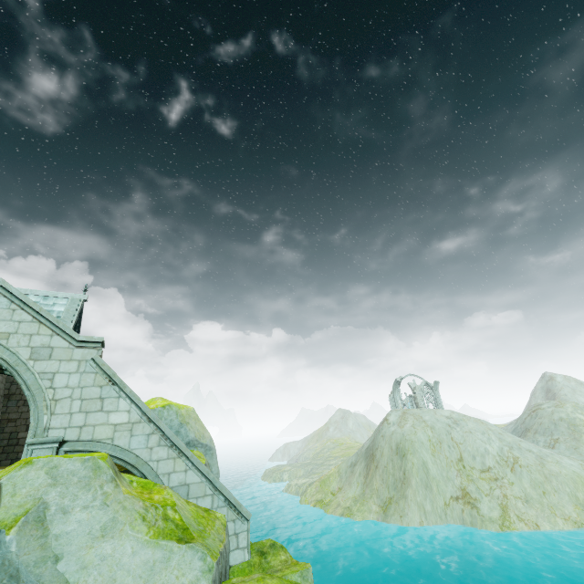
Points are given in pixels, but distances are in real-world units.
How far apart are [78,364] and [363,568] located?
2543 cm

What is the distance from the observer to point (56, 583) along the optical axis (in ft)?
17.3

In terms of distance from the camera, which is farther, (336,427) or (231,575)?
(336,427)

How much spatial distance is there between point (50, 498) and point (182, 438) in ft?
22.7

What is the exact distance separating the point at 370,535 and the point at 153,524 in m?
25.7

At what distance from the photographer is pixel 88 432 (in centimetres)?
852

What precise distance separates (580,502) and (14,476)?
109 feet

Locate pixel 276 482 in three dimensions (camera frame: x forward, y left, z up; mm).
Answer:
(49344, 2698, -32151)

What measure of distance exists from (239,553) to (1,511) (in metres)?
6.46

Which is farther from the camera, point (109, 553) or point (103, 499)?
point (103, 499)

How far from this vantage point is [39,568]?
17.3 ft

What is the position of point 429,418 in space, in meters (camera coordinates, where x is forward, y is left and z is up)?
(29.61, -13.93, -12.82)

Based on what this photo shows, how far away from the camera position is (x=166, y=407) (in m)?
13.1

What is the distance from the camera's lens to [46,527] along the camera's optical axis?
572 cm

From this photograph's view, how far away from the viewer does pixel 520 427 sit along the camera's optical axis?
3269 cm

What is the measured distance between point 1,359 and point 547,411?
4363 cm

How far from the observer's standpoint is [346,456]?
49719 mm

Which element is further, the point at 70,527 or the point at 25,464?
the point at 25,464

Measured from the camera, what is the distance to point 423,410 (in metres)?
31.2

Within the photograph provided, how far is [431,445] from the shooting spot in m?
27.1

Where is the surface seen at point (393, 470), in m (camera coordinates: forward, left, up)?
(27.44, -9.56, -16.76)

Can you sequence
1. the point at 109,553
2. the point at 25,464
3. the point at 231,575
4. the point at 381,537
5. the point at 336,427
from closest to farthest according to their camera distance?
the point at 109,553 < the point at 25,464 < the point at 231,575 < the point at 381,537 < the point at 336,427

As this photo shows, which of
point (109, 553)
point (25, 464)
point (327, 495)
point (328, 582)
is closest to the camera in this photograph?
point (109, 553)
